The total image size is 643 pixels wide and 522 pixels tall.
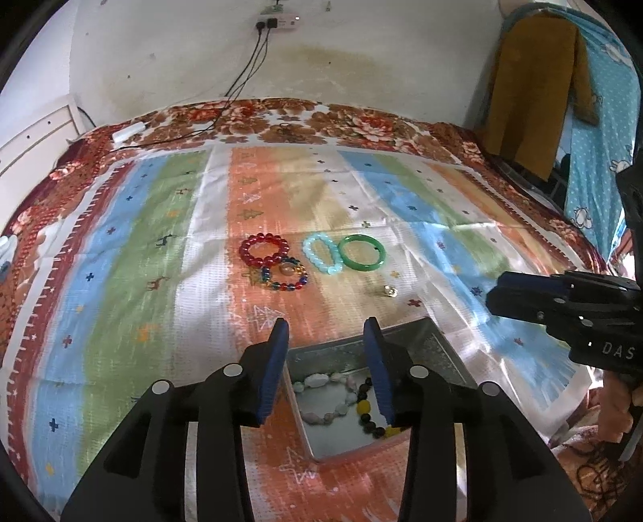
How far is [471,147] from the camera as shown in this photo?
0.974 metres

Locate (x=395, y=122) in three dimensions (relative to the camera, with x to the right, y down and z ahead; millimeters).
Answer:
(311, -634, 936)

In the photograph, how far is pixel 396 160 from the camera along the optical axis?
75.1cm

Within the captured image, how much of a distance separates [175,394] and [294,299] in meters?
0.234

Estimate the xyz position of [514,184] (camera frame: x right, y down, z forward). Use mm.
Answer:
(875, -377, 856)

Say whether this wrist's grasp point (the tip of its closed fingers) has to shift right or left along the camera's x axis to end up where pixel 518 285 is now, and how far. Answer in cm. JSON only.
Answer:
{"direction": "right", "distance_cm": 12.5}

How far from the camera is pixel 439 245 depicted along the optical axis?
0.435 meters

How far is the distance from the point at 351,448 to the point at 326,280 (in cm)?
21.1

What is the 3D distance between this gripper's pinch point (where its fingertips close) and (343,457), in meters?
0.086

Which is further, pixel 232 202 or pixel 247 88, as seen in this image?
pixel 247 88

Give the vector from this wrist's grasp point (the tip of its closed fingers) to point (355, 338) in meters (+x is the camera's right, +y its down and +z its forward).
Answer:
(0.025, 0.027, 0.071)

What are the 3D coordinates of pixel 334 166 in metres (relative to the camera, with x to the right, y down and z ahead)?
(0.022, -0.258, 0.606)

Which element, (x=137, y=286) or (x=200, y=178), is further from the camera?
(x=200, y=178)

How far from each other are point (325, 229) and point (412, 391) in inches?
13.72

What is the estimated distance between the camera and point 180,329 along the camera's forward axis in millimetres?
229

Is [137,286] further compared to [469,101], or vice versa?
[469,101]

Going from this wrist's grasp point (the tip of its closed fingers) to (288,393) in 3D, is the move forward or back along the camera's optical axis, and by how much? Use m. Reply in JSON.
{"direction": "forward", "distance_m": 0.025}

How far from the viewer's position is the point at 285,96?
0.864 metres

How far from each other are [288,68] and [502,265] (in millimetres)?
1027

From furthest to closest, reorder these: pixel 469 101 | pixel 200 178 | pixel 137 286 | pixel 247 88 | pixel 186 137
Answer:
pixel 469 101 → pixel 247 88 → pixel 186 137 → pixel 200 178 → pixel 137 286

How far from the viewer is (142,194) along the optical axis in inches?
15.97

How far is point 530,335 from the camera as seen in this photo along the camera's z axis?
282 millimetres

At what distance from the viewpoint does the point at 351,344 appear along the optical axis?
0.668ft

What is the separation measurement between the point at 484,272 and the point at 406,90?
3.350 feet

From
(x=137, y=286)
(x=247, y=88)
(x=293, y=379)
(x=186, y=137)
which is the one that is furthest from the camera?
(x=247, y=88)

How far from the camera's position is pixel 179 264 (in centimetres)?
29.7

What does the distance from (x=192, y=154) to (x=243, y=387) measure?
2.250 feet
